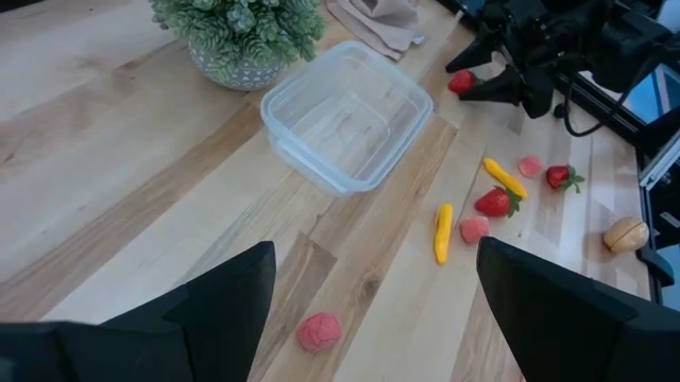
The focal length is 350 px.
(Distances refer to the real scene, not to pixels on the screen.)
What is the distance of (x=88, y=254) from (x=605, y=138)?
29.96 inches

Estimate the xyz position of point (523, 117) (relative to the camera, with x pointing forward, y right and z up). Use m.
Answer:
(0.541, 0.285, 0.123)

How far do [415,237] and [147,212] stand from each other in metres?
0.237

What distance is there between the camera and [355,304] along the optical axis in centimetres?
28.4

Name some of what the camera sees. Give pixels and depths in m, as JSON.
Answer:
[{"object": "orange-yellow chili", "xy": [505, 177], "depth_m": 0.430}, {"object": "yellow chili", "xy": [443, 232], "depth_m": 0.345}]

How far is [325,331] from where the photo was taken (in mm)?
241

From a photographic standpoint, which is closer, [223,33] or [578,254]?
[223,33]

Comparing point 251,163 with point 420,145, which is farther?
point 420,145

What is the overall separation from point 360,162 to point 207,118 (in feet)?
0.509

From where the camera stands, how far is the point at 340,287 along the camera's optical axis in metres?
0.286

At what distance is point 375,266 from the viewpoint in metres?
0.308

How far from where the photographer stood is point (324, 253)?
29.6 cm

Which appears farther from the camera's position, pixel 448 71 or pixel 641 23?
pixel 448 71

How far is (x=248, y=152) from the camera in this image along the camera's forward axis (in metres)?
0.318

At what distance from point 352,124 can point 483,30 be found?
0.271 metres

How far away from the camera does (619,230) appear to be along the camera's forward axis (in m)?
0.435

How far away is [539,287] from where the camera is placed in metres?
0.077

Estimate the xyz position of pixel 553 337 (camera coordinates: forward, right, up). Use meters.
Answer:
(0.073, 0.045, -0.031)
